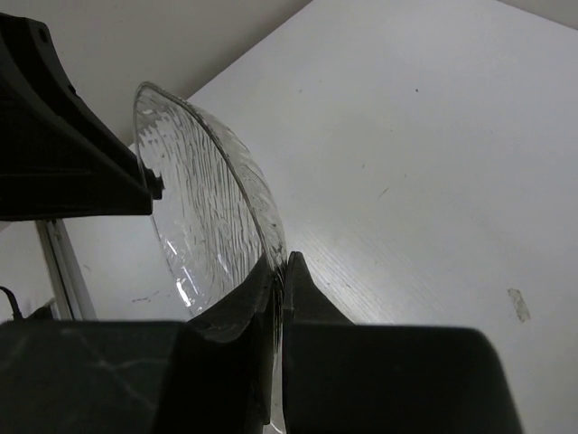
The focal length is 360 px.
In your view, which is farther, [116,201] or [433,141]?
[433,141]

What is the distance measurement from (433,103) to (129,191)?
38.5 centimetres

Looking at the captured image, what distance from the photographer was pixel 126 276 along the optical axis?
0.474 metres

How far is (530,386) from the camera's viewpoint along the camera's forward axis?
11.52 inches

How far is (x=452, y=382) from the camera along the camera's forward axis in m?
0.030

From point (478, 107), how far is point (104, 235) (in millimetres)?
536

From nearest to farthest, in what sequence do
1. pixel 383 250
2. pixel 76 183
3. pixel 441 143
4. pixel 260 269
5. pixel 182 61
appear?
pixel 260 269
pixel 76 183
pixel 383 250
pixel 441 143
pixel 182 61

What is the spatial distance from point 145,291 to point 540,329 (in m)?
0.433

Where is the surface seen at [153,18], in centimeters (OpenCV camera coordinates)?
(-21.0, -28.7, 51.5)

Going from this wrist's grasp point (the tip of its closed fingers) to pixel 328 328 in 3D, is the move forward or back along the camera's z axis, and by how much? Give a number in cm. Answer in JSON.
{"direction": "back", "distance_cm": 11.6}

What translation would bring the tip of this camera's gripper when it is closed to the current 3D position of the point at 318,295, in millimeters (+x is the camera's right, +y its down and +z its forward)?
(12, 2, -54)

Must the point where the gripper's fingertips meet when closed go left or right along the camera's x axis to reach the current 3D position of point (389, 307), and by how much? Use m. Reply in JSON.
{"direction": "right", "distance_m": 0.099}

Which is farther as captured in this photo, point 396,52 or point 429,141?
point 396,52

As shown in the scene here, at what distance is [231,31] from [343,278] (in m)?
0.463

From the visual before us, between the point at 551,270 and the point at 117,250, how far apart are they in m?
0.520

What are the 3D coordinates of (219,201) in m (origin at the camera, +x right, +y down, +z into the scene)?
(-0.041, -0.007, 0.188)

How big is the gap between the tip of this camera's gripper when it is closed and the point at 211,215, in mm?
68

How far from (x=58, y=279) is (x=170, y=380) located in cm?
59.1

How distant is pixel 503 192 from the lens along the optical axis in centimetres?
37.0

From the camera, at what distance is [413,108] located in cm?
45.2

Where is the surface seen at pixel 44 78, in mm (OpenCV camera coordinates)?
(-141, -76, 195)

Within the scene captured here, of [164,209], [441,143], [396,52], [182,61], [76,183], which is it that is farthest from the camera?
[182,61]

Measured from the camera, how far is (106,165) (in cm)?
19.1

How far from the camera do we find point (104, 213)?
0.199m

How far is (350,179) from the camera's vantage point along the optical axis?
0.433 meters

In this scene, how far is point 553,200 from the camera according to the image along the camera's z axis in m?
0.352

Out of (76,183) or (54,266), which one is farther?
(54,266)
